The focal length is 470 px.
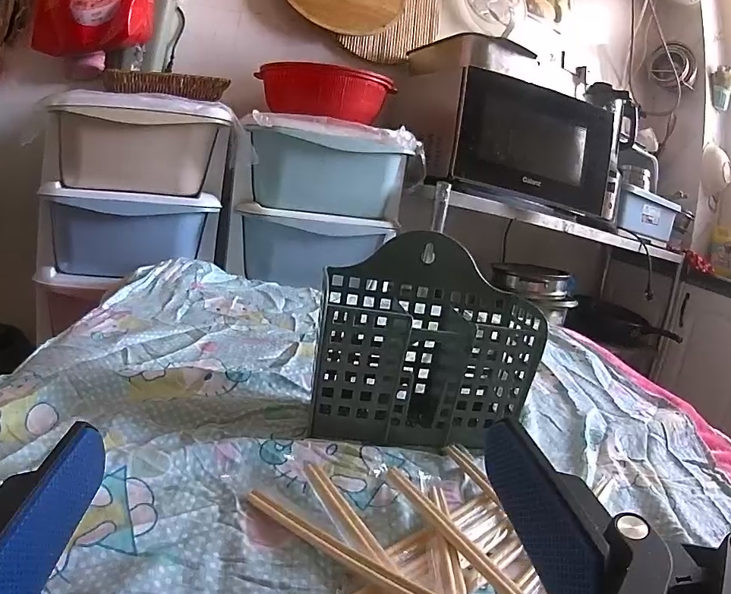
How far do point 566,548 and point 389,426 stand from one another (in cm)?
28.1

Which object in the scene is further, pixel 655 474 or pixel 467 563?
pixel 655 474

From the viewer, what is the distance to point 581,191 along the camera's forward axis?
3.224 ft

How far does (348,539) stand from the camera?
9.17 inches

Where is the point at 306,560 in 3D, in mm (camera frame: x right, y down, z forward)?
(-26, 137, 215)

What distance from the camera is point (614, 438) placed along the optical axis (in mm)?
401

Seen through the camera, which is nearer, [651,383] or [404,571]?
[404,571]

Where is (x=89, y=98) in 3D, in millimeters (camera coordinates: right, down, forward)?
(-456, -347, 646)

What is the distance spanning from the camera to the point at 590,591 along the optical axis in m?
0.06

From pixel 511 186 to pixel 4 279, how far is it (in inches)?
47.95

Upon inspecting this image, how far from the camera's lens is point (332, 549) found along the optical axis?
0.713 feet

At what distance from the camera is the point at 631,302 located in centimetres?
165.3

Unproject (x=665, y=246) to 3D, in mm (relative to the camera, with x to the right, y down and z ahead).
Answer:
(1120, -184, 1466)

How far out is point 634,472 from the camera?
35.0cm

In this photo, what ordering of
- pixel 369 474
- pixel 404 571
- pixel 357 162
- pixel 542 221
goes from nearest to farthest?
pixel 404 571 → pixel 369 474 → pixel 357 162 → pixel 542 221

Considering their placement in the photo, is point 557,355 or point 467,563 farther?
point 557,355

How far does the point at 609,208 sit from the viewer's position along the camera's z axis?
3.924ft

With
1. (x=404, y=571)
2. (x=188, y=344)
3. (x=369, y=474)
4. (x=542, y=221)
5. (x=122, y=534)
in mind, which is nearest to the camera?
(x=122, y=534)

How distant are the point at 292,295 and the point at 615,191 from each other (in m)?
1.01

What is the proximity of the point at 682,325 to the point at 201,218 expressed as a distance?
163.7 centimetres

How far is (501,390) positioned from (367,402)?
10.7cm

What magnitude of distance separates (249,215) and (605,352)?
68.1 cm

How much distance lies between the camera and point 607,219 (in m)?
1.20
